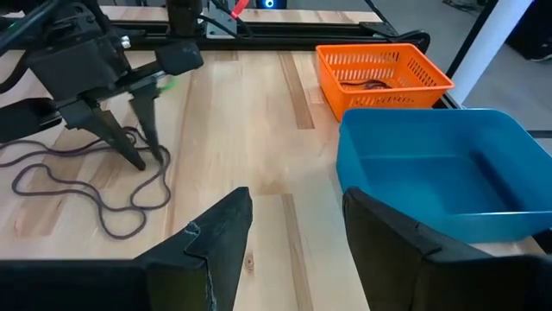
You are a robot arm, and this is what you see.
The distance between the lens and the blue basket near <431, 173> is 31.7 centimeters.
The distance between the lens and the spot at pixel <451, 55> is 229.1 centimeters.
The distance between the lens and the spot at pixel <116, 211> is 26.2 centimeters.
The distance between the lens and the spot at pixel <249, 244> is 24.8 centimeters.
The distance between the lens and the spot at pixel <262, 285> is 22.6 centimeters.
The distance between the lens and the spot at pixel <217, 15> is 47.1 centimeters.
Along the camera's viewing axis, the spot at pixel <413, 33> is 48.5 centimeters out.
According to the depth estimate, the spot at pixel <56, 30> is 22.4 centimeters from the camera.
